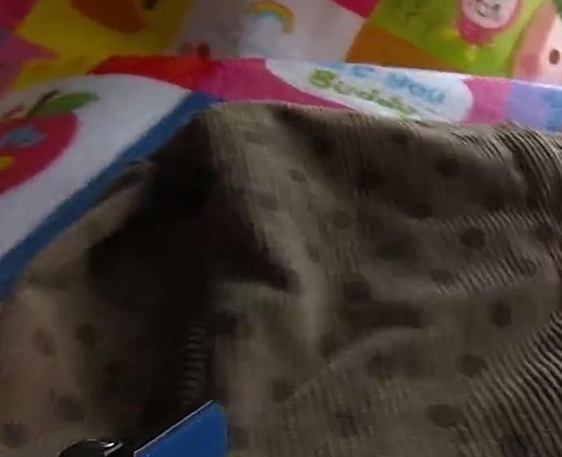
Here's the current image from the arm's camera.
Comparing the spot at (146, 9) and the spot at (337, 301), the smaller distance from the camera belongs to the spot at (337, 301).
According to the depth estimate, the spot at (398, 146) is 24 cm from the camera.
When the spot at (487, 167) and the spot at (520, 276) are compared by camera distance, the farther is the spot at (487, 167).
